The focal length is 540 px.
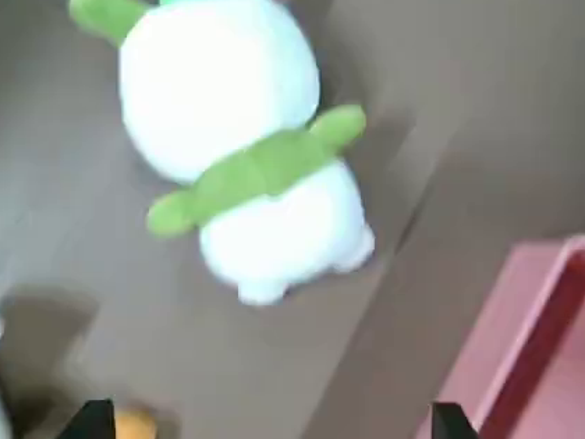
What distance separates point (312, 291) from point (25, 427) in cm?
24.8

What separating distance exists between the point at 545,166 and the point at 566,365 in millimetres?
150

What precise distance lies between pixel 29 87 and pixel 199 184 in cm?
18.8

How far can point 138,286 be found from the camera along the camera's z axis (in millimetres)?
416

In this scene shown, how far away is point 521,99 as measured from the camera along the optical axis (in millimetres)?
396

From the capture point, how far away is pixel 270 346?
16.16 inches

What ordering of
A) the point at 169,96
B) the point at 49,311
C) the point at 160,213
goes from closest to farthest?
the point at 169,96, the point at 160,213, the point at 49,311

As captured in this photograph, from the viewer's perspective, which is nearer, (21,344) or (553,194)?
(553,194)

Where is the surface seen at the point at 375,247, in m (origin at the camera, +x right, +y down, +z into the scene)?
(0.062, 0.021, 0.404)

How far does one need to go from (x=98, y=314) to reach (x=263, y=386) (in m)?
0.14

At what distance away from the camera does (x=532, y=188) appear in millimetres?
397

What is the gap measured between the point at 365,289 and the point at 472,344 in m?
0.09

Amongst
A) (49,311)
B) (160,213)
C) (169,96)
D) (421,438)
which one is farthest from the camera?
(49,311)

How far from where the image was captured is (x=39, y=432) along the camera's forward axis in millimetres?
422

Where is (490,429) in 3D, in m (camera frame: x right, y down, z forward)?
(0.149, 0.158, 0.398)

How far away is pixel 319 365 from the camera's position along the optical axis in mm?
408

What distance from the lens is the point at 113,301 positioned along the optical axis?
417mm

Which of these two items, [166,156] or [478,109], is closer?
[166,156]

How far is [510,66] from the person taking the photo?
39.7cm

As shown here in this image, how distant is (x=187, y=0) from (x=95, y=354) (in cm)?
26.9

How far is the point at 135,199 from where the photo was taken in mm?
415

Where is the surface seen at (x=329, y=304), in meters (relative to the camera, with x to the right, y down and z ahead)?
(0.028, 0.064, 0.407)

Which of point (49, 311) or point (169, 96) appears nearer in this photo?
point (169, 96)
